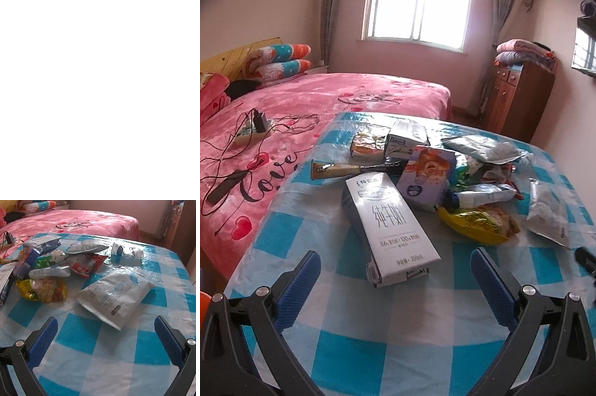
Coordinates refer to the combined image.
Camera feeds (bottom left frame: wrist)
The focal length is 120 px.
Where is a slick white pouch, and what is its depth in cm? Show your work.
Position in the image: (115, 295)
Endpoints: (98, 280), (136, 308)
Apparent span = √((136 - 98)² + (308 - 280)²) = 47 px
True span ≈ 8.3 cm
Depth = focal length × true span / apparent span = 120 × 8.3 / 47 = 21.2 cm
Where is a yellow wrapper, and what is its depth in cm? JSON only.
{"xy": [44, 289], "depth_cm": 18.5}
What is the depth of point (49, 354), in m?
0.129
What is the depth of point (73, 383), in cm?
10.4
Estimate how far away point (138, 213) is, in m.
2.084
